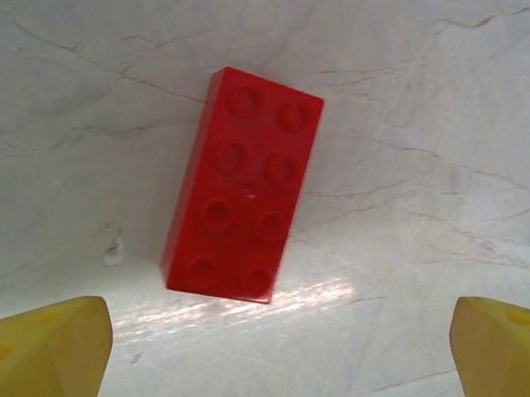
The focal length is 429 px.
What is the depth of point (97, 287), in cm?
12.8
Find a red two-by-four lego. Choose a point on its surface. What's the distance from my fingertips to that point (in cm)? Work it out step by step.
Where the fingertips would meet: pixel (281, 320), depth ≈ 9.3 cm
Red two-by-four lego: pixel (243, 182), depth ≈ 12.0 cm
Ahead = object depth - fingertip depth = 12.0 - 9.3 = 2.7 cm
Right of the fingertips ≈ -1.0 cm
Down from the fingertips ≈ -2.9 cm
Straight-line distance = √(ahead² + right² + down²) = √(2.7² + (-1.0)² + (-2.9)²) = 4.1 cm
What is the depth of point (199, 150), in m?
0.118
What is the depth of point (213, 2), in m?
0.133
